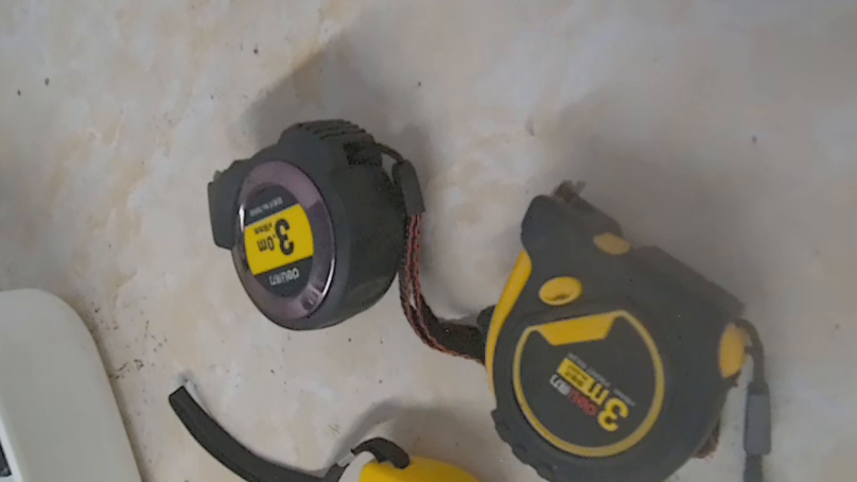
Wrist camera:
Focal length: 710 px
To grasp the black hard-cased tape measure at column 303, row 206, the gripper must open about 6.3 centimetres.
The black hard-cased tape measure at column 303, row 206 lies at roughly 21.8 centimetres from the camera.
